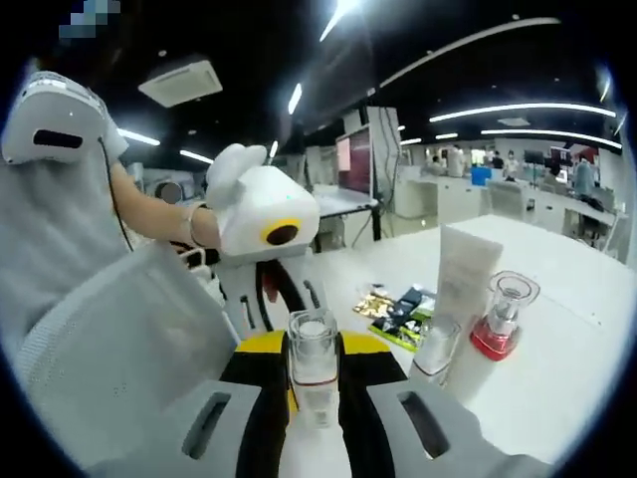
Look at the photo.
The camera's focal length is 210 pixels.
**How much more distant than pixel (297, 352) is pixel (171, 275)?
[1] 25.8 cm
[2] 39.1 cm
[3] 17.0 cm
[4] 11.2 cm**
[3] 17.0 cm

**How much more distant than pixel (249, 284) is pixel (204, 166)?
[1] 209.1 cm
[2] 416.9 cm**
[2] 416.9 cm

**How much more distant than pixel (271, 235) is pixel (192, 179)?
[1] 419.8 cm
[2] 696.7 cm**
[1] 419.8 cm

**What's the straight distance from pixel (271, 235) over to pixel (204, 166)?
[1] 841.9 cm
[2] 522.8 cm
[3] 324.6 cm**
[2] 522.8 cm

**I want to know how far pixel (412, 109) is from the camera.
[1] 204.8 cm
[2] 105.4 cm
[3] 772.6 cm
[4] 397.8 cm**
[4] 397.8 cm

**How far is pixel (412, 109) located from pixel (171, 275)?
[1] 2362.5 cm
[2] 554.5 cm
[3] 1144.5 cm**
[2] 554.5 cm

**Any idea how far pixel (192, 179) is from pixel (249, 284)?
[1] 886.1 cm
[2] 529.4 cm
[3] 1483.2 cm
[4] 2482.4 cm**
[2] 529.4 cm

